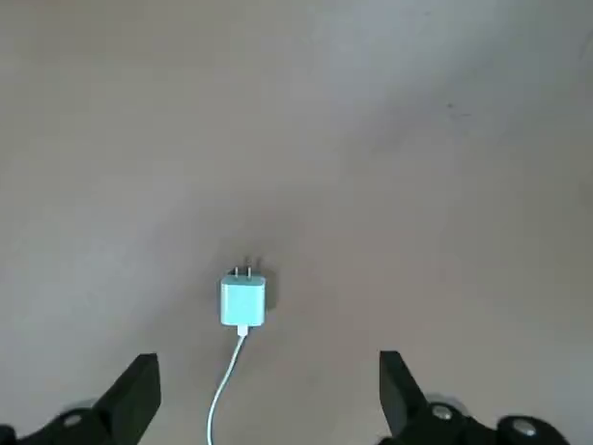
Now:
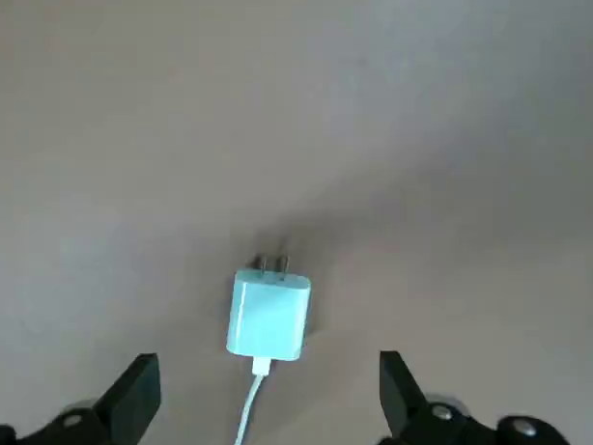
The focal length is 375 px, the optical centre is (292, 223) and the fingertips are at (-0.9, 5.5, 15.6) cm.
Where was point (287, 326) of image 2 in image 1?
[254, 308]
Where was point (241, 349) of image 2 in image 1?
[229, 321]
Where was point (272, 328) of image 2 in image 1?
[245, 310]
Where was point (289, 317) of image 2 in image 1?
[254, 303]
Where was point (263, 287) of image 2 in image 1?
[237, 286]
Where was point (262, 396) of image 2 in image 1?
[245, 348]
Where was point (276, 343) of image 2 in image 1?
[249, 317]
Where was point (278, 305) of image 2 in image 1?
[247, 296]
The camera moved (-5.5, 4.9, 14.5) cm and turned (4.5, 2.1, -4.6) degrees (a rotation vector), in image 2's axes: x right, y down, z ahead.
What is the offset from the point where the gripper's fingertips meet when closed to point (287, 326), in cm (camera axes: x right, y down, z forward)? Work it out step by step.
Match in image 1: (254, 308)
Lens distortion: small
With the camera's turn undone = (254, 308) rotated by (-4.5, -2.1, 4.6) degrees = (231, 336)
Disparity in x = 231 - 287 = -56 px
Pixels from centre = 231 - 292 = -61 px
Depth = (focal length · move right - pixels from centre · move ahead) / disparity = (375 · (-5.5) - (-61) · 14.5) / (-56) = (-2062.5 - (-884.5)) / (-56) = -1178 / (-56) = 21.0 cm
Right of the camera = (x - centre x) · depth / focal length = (287 - 292) · 21.0 / 375 = -0.3 cm
Down from the camera = (y - centre y) · depth / focal length = (326 - 223) · 21.0 / 375 = 5.8 cm
From the fingertips = (right, down, depth) - fingertips = (-0.3, 5.8, 21.0) - (-0.9, 5.5, 15.6) = (0.6, 0.3, 5.4) cm
Between the fingers? no
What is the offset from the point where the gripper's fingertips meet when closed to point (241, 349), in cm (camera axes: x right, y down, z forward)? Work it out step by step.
Match in image 1: (229, 321)
Lens distortion: small
With the camera's turn undone = (229, 321) rotated by (-4.5, -2.1, 4.6) degrees = (204, 348)
Disparity in x = 204 - 241 = -37 px
Pixels from centre = 204 - 292 = -88 px
Depth = (focal length · move right - pixels from centre · move ahead) / disparity = (375 · (-5.5) - (-88) · 14.5) / (-37) = (-2062.5 - (-1276)) / (-37) = -786.5 / (-37) = 21.3 cm
Right of the camera = (x - centre x) · depth / focal length = (241 - 292) · 21.3 / 375 = -2.9 cm
Down from the camera = (y - centre y) · depth / focal length = (349 - 223) · 21.3 / 375 = 7.2 cm
From the fingertips = (right, down, depth) - fingertips = (-2.9, 7.2, 21.3) - (-0.9, 5.5, 15.6) = (-2.0, 1.7, 5.7) cm
Between the fingers? no
